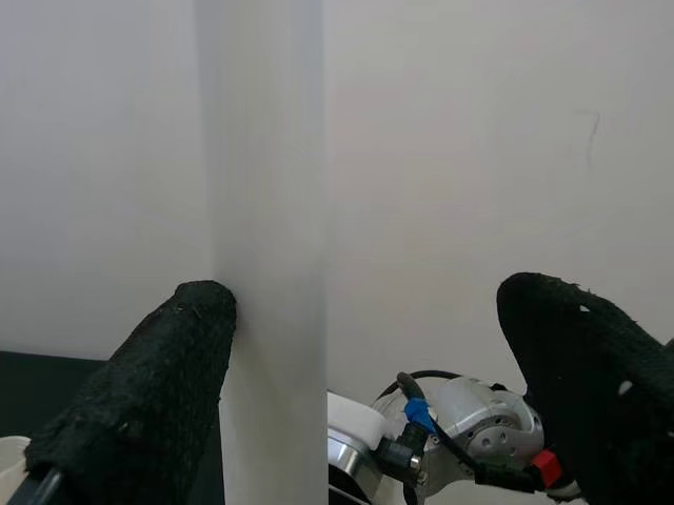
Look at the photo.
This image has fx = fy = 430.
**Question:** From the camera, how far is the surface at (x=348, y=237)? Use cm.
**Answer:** 59

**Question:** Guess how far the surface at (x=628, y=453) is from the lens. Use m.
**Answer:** 0.06

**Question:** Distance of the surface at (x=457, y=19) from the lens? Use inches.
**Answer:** 20

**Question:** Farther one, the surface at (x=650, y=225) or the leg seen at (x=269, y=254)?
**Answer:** surface at (x=650, y=225)

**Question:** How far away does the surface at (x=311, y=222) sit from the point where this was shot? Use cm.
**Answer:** 10

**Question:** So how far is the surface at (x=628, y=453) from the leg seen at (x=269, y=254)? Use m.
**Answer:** 0.07

